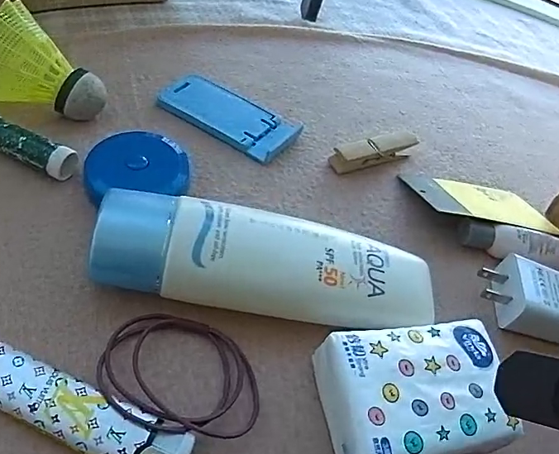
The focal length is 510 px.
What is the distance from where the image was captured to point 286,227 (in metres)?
0.202

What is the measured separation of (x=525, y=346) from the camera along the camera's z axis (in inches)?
9.17

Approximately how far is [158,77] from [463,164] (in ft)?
0.642

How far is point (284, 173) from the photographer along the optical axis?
26.4 centimetres

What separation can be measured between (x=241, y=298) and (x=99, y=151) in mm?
102

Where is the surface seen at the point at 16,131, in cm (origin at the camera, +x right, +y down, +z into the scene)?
(-12.5, -5.3, 22.4)

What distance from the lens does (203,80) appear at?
0.967 ft

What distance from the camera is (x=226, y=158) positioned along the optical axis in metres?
0.261

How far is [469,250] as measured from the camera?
264mm

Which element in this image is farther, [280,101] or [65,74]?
[280,101]

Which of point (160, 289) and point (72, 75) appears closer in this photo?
point (160, 289)

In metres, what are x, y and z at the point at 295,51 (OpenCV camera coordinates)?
(0.013, -0.127, 0.351)

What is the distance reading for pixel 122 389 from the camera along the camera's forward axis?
16.4 cm

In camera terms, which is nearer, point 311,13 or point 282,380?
point 282,380

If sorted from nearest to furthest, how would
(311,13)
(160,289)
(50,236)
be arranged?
1. (160,289)
2. (50,236)
3. (311,13)

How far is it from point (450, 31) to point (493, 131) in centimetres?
17.4

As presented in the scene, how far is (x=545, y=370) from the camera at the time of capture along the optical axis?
4.74 inches

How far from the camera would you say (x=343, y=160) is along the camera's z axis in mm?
267

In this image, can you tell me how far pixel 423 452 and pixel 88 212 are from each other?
0.560 feet

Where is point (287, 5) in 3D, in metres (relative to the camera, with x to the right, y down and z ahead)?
(0.010, -0.193, 0.411)

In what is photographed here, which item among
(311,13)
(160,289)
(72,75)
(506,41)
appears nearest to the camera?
(160,289)

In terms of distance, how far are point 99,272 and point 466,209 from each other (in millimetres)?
185

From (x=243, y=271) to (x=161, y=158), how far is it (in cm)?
7.8
